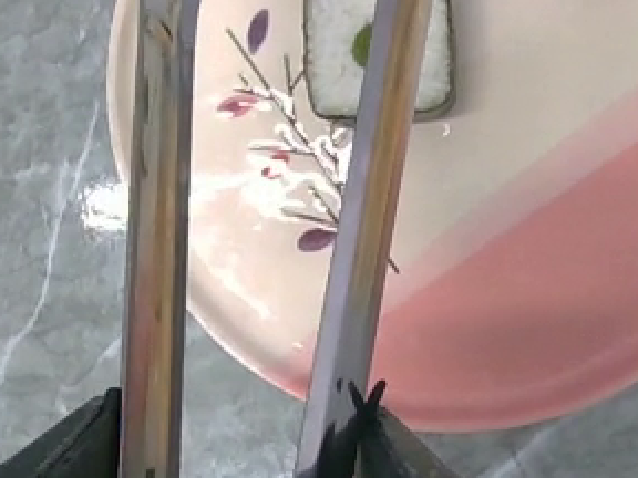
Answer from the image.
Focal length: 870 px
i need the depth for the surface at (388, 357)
about 27.6 cm
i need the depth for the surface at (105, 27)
about 29.0 cm
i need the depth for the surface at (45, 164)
about 29.4 cm
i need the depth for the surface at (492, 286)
about 27.1 cm
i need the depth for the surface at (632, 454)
about 27.6 cm
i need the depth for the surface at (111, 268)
about 29.3 cm
